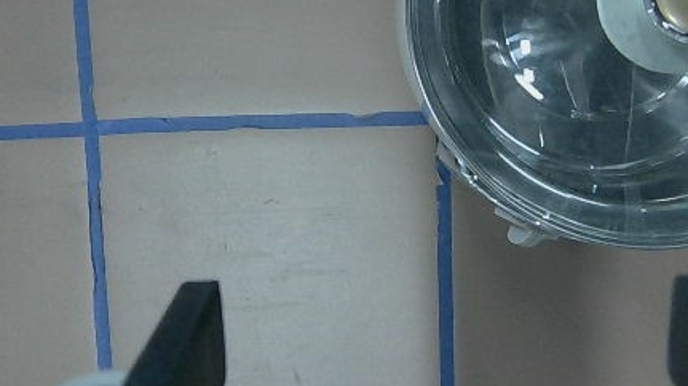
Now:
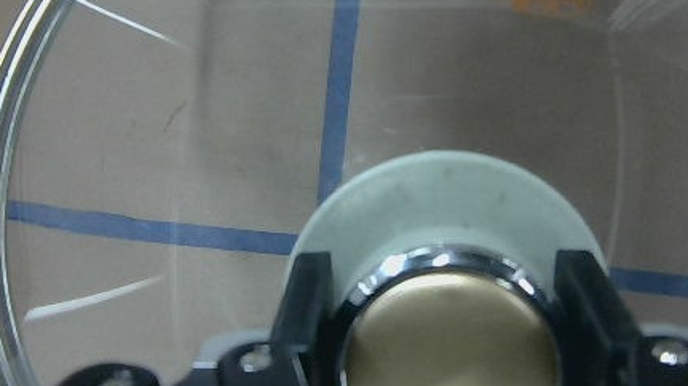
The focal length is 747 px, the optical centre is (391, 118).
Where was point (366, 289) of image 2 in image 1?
moved
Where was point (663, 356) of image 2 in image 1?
on the gripper
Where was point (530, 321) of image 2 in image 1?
moved
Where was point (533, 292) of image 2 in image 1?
moved
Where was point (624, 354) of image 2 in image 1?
on the gripper
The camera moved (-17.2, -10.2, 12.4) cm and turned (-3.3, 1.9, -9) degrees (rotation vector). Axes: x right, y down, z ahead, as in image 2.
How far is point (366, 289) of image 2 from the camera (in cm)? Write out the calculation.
Match in image 1: it moved, so can't triangulate
Depth by eye ≈ 13.0 cm
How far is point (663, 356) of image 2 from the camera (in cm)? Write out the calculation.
Match in image 1: it moves with the camera, so can't triangulate
Depth by eye ≈ 10.9 cm
